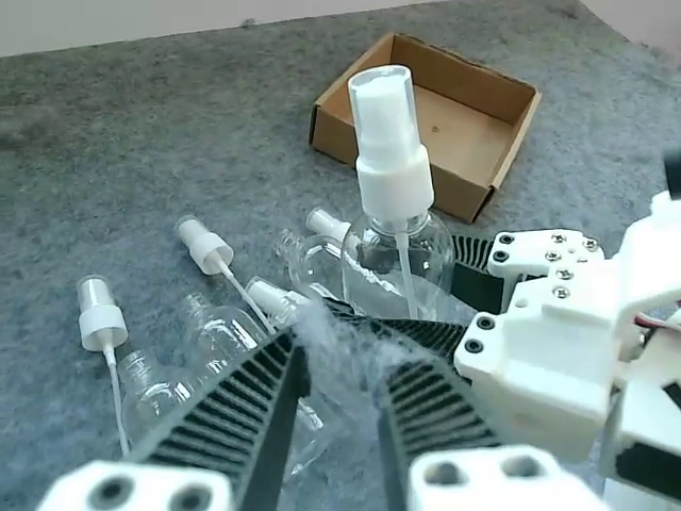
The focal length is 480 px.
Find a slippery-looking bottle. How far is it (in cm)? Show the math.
Location: (220, 332)
Edges: (184, 347), (239, 309)
Size in the image = √((239 - 184)² + (347 - 309)²) = 67 px
Physical size ≈ 3.8 cm
Depth = focal length · physical size / size in the image = 480 · 3.8 / 67 = 27.2 cm
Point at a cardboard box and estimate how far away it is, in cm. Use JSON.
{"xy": [474, 111], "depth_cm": 45.3}
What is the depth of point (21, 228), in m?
0.311
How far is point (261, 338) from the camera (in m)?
0.285
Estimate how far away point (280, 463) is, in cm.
10.0
